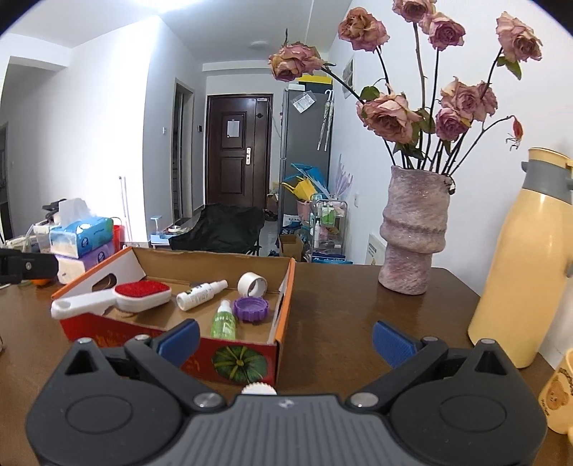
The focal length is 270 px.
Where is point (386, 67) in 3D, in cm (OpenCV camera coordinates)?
(53.6, -104.5, 110.3)

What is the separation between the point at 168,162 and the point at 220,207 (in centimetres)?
190.1

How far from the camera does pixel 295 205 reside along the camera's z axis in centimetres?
302.8

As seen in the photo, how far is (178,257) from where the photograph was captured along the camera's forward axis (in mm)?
469

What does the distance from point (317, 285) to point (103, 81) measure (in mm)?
3251

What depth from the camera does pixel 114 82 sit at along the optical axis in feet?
6.411

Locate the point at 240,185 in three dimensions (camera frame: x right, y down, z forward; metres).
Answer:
(-0.851, -1.325, 4.621)

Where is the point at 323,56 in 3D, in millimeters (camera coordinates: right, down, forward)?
(495, -2774, 2867)

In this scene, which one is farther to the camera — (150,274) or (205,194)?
(205,194)

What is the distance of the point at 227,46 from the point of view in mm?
2910

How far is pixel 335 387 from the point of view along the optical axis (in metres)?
0.278

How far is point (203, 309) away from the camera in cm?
41.1

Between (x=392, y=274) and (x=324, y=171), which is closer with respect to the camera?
(x=392, y=274)

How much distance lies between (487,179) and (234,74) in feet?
15.322

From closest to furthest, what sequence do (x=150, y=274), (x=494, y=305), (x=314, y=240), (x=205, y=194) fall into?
(x=494, y=305) → (x=150, y=274) → (x=314, y=240) → (x=205, y=194)

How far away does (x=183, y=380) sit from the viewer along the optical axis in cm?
6.2

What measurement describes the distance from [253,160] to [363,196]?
3.287 m

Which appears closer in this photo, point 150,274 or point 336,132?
point 150,274

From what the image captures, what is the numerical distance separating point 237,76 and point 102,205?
316.1 centimetres

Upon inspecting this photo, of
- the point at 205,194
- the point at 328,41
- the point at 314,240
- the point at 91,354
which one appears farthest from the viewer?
the point at 205,194

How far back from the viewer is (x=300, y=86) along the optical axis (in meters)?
2.559

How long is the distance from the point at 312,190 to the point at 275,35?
7.623ft

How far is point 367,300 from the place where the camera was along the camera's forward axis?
0.473 m
